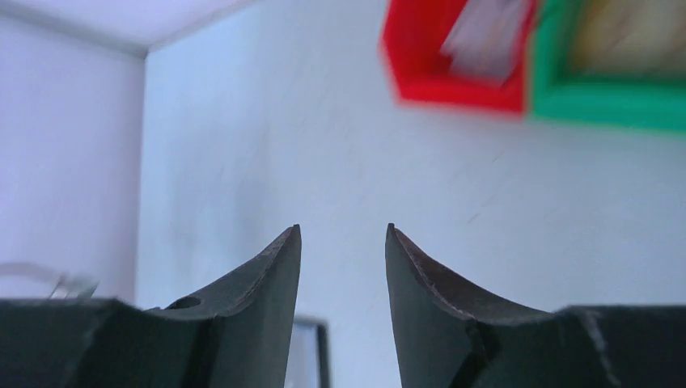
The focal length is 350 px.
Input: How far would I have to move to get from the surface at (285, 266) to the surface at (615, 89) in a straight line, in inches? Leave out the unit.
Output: 10.3
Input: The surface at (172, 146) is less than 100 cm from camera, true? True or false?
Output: true
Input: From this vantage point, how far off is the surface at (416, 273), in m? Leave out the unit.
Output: 0.093
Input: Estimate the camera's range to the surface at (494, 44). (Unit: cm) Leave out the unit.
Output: 31.1
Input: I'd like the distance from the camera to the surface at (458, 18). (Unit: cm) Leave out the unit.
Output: 33.4
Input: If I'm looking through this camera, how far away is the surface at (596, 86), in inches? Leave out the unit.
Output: 9.7
